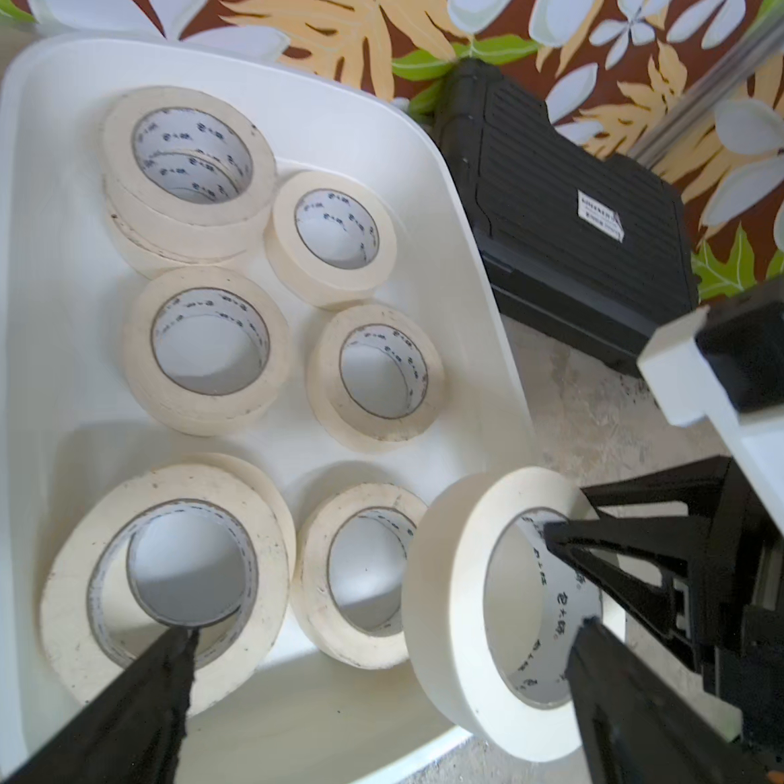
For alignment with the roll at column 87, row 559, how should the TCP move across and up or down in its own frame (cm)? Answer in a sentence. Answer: You'd move 14.8 cm to the left and 7.8 cm down.
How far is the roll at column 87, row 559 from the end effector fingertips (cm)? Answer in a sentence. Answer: It measures 19.6 cm.
